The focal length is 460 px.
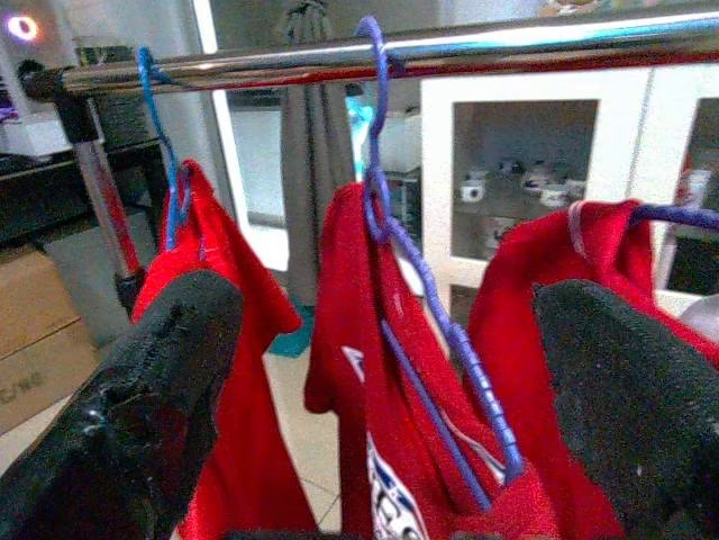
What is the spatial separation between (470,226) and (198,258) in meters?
0.696

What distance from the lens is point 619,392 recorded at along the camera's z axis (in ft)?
0.241

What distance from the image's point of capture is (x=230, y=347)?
0.092 meters

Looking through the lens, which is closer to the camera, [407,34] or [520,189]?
[407,34]

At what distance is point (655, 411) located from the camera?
0.215 feet

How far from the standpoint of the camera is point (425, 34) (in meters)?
0.204

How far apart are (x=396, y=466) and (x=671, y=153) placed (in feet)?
2.325

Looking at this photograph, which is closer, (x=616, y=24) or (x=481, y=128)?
(x=616, y=24)

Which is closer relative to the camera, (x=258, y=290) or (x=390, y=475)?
(x=390, y=475)

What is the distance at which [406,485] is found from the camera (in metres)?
0.266

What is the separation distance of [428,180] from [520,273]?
0.630 m

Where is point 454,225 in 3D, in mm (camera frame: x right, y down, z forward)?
(205, -75, 972)

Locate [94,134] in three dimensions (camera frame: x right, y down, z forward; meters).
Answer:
(-0.239, -0.114, 0.410)

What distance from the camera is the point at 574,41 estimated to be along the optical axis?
17.7 centimetres

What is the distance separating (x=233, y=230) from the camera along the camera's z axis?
16.78 inches

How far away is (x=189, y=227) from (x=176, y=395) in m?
0.351

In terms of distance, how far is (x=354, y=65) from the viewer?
0.736 ft
